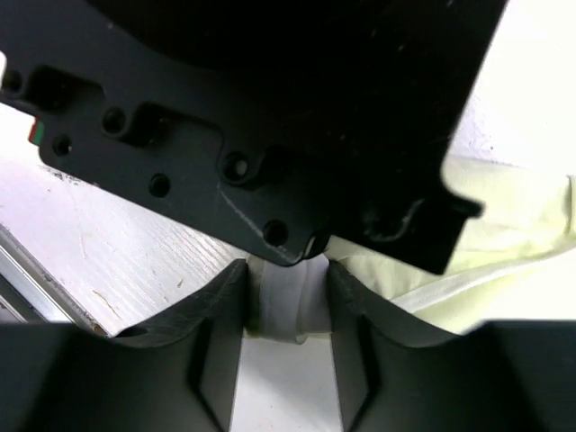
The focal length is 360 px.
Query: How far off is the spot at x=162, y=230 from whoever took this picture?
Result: Roughly 6.3 in from the viewpoint.
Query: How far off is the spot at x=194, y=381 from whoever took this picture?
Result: Roughly 2.7 in from the viewpoint.
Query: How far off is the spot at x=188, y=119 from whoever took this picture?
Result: Roughly 2.0 in from the viewpoint.
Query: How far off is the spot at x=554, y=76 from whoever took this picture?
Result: Roughly 5.9 in from the viewpoint.
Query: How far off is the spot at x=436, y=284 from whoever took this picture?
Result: Roughly 5.8 in from the viewpoint.
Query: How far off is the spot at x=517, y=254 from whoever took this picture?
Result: Roughly 6.0 in from the viewpoint.
